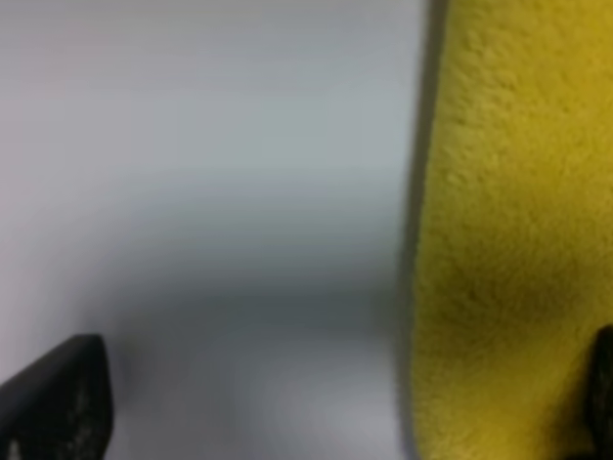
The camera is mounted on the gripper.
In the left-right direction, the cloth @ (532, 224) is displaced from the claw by 1.3 inches to the right.
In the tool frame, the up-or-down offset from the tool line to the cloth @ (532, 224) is 1.2 inches up.
